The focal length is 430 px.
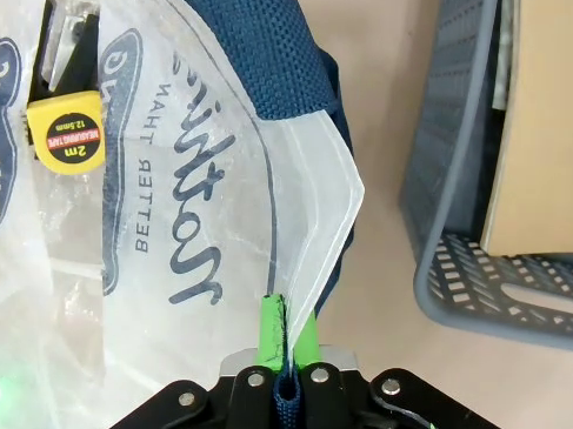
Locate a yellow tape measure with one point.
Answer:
(66, 134)

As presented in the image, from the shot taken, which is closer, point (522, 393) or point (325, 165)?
point (325, 165)

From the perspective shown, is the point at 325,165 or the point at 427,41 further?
the point at 427,41

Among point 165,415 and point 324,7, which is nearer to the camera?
point 165,415

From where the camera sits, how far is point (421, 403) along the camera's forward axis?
0.090 metres

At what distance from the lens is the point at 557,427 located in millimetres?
334

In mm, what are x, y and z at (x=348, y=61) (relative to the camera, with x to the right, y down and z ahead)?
(46, -110, 294)

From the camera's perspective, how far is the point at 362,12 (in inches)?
11.12

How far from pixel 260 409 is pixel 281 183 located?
0.071m

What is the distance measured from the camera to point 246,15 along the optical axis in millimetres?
118

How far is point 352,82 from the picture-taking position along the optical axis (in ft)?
0.978

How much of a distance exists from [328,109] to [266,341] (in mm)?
71

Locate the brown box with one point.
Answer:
[565, 104]

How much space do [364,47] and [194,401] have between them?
0.875 feet

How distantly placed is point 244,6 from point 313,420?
11.2 centimetres

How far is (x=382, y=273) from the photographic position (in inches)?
12.87

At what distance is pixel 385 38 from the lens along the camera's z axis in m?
0.285

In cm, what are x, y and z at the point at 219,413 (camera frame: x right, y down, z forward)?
(-1.6, 4.8, 9.6)

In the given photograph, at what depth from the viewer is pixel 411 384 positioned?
0.098 meters
